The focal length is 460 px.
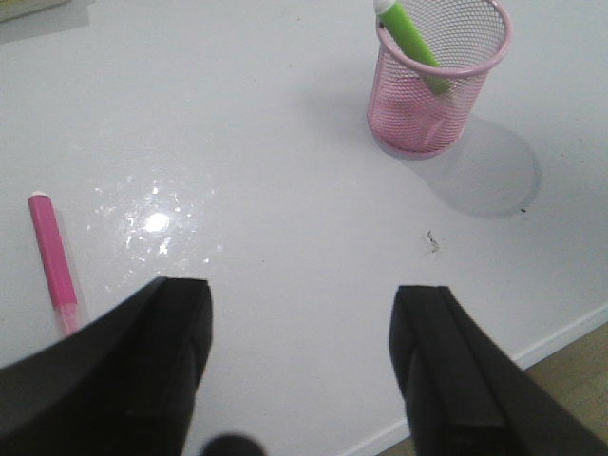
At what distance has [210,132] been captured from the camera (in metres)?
0.394

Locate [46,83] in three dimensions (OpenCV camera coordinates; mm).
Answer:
(-232, -111, 422)

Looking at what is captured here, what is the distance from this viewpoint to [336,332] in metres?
0.317

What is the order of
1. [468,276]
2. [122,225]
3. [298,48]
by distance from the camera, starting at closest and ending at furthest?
1. [468,276]
2. [122,225]
3. [298,48]

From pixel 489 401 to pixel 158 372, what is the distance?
0.183 feet

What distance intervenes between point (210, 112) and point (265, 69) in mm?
66

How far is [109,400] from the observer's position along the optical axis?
0.250ft

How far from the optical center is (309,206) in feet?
1.185

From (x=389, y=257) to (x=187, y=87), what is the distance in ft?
0.764

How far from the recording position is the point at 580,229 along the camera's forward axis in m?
0.349

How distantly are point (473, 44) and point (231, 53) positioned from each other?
0.215m

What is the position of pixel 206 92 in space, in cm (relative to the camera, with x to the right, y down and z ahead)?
(-8.7, -10.1, 41.4)

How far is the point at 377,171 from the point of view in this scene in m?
0.374

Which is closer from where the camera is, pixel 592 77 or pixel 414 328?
pixel 414 328

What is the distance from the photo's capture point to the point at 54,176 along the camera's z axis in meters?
0.377

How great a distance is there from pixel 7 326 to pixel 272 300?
7.17 inches

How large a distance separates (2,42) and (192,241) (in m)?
0.290

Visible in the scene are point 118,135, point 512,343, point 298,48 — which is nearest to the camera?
point 512,343

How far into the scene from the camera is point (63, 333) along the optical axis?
0.315 metres

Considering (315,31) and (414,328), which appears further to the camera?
(315,31)

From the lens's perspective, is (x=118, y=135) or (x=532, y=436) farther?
(x=118, y=135)

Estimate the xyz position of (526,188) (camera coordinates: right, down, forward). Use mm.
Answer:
(173, -14, 365)

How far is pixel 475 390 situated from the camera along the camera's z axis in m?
0.078
